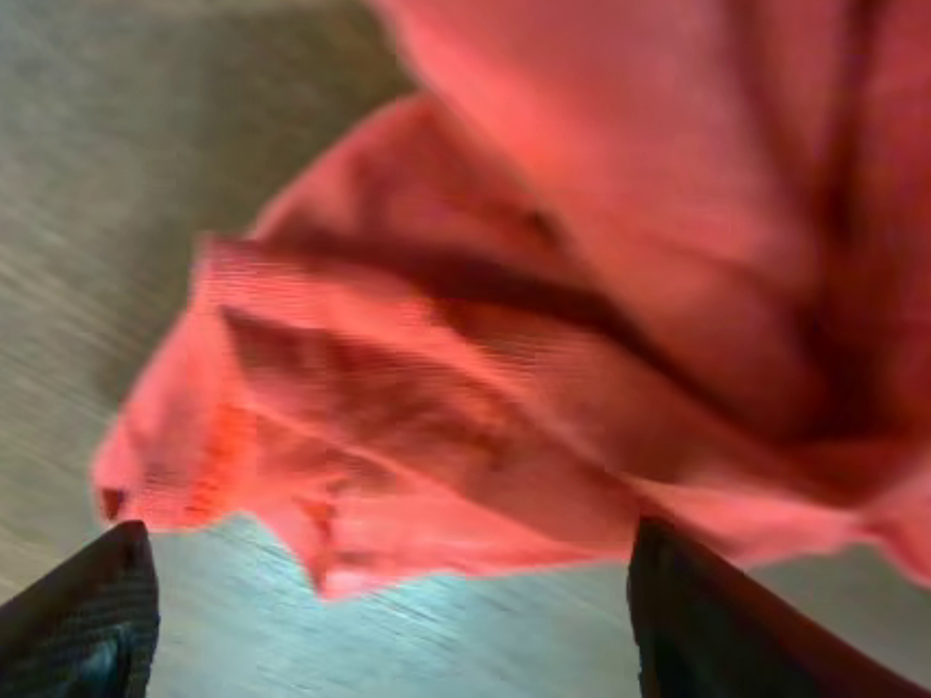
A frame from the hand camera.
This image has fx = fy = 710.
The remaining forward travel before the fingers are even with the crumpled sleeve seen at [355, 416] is 9 millimetres.
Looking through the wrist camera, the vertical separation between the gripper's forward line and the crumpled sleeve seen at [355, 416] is 17 millimetres up.
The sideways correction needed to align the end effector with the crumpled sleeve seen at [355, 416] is 5 millimetres left.
